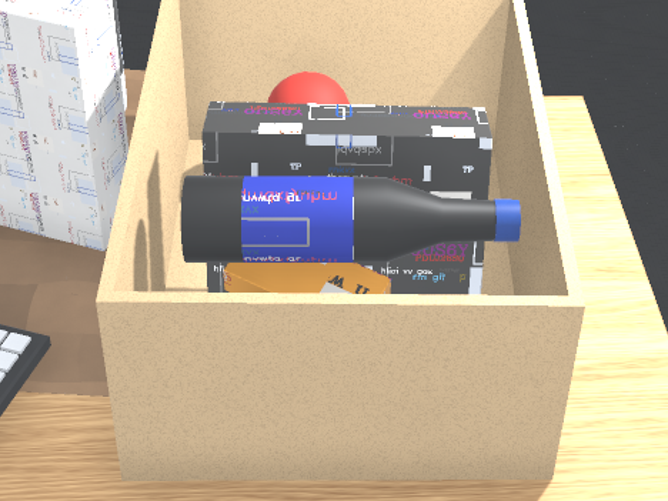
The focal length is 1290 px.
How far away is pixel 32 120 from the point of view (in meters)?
1.020

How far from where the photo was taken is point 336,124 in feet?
3.080

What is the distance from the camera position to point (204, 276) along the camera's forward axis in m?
1.062

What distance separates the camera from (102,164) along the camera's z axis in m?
1.043

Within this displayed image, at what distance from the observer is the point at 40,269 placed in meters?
1.071

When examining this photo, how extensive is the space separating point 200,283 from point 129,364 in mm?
228

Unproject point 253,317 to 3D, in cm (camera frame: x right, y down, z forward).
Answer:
(-4.9, 4.1, 80.5)

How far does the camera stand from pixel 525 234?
0.989 m

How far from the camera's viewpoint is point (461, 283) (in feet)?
3.217

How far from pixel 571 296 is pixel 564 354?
4.4 centimetres

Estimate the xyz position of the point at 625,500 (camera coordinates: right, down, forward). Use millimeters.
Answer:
(204, 176, 896)

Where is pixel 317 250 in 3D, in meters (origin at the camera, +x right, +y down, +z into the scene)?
(-0.011, 0.000, 0.883)

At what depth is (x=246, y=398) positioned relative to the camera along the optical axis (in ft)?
2.803

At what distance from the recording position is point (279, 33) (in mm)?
1124
